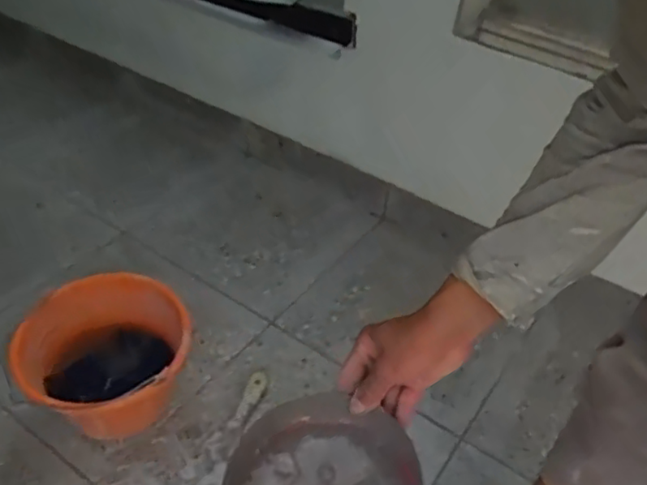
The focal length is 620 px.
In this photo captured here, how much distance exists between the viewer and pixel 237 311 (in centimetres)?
119.6

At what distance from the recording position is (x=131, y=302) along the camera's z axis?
103.5cm

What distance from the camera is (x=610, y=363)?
1.880ft

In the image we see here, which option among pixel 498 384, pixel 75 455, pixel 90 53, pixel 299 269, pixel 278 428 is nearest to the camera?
pixel 278 428

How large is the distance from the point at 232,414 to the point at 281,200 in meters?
0.562

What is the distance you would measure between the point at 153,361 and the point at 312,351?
0.276 metres

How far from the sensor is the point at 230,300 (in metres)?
1.216

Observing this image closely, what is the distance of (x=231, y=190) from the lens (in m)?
1.455

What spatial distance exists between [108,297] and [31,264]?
33.4cm

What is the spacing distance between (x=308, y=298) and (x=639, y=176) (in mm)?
831

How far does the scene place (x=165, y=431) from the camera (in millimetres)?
1003

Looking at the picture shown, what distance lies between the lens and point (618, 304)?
114.7cm

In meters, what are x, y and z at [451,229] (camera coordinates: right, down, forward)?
(0.283, -0.028, 1.362)

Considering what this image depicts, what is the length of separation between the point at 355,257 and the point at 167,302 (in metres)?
0.408

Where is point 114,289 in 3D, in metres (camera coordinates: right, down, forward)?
(-0.340, 0.078, 1.031)

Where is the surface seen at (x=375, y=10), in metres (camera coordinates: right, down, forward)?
(0.103, -0.460, 1.227)

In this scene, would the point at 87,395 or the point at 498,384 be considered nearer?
the point at 87,395

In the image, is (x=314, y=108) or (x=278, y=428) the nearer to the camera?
(x=278, y=428)

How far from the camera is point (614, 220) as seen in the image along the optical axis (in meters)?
0.459

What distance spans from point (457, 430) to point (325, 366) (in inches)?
9.75

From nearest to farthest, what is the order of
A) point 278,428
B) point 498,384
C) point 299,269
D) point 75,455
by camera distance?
point 278,428 < point 75,455 < point 498,384 < point 299,269

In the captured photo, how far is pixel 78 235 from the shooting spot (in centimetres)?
132.0

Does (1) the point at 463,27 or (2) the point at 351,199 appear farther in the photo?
(2) the point at 351,199
